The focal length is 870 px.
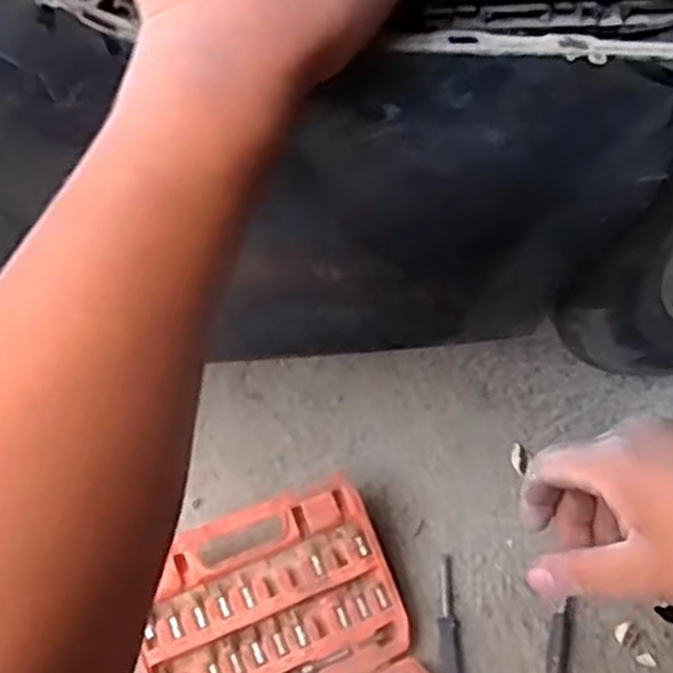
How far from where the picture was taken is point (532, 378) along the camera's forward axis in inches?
41.60

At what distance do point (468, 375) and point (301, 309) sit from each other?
49.8cm

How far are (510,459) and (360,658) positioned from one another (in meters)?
0.280

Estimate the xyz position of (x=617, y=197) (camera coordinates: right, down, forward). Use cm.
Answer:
(16.8, -8.3, 50.0)

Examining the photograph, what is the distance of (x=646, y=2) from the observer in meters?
0.459

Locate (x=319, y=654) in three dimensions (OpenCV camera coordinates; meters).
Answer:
(-0.014, 0.316, 0.873)

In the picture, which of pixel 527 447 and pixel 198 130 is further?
pixel 527 447

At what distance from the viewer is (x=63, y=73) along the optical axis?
419 millimetres

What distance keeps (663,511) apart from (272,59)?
26.6cm

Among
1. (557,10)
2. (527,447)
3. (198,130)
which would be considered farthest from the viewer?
(527,447)

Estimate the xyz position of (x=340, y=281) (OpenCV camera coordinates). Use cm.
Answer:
(0.5, -3.6, 58.0)

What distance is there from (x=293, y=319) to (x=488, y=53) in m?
0.246

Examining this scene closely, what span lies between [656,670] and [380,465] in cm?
37.2

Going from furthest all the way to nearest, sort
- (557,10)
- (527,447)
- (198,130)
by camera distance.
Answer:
(527,447), (557,10), (198,130)

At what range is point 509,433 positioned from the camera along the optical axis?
101.7 centimetres

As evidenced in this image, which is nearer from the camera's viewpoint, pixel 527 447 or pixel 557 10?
pixel 557 10

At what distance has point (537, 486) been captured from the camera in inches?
17.87

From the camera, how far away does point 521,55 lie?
0.416 m

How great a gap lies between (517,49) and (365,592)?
628 millimetres

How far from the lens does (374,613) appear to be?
2.914ft

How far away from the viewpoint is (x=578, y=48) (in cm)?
41.8

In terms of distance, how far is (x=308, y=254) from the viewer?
55.9cm
